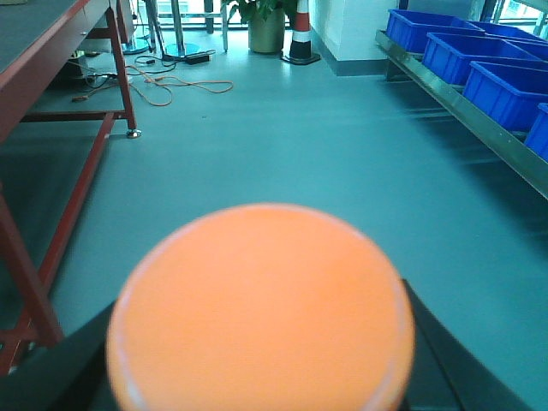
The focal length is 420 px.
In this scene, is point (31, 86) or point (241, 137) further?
point (241, 137)

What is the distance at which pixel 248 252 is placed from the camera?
90mm

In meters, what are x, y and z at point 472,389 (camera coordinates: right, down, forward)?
(0.037, 0.036, 0.076)

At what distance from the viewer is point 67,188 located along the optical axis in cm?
184.3

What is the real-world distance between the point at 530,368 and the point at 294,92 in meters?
1.928

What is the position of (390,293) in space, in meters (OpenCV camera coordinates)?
(0.025, 0.021, 0.085)

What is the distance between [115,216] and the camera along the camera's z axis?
1.708 metres

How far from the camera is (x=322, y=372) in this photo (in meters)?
0.071

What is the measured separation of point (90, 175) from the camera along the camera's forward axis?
1.746 metres

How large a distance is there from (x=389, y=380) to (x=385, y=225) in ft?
5.552

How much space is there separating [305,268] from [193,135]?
2.189m

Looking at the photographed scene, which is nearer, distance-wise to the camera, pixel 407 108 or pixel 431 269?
pixel 431 269

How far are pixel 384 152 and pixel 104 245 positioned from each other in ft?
4.492

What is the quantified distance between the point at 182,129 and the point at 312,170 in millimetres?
761

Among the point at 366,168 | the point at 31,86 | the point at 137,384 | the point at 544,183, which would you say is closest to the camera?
the point at 137,384

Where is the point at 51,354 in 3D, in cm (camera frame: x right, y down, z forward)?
(-4.4, 3.5, 8.8)

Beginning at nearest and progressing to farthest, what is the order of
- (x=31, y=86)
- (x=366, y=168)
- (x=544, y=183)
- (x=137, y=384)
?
(x=137, y=384) < (x=31, y=86) < (x=544, y=183) < (x=366, y=168)

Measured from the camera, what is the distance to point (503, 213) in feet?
5.795

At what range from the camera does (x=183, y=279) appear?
3.38 inches

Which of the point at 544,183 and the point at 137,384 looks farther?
the point at 544,183

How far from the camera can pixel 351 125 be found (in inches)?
91.88

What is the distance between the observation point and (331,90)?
8.833 feet

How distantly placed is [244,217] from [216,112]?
2.394 meters
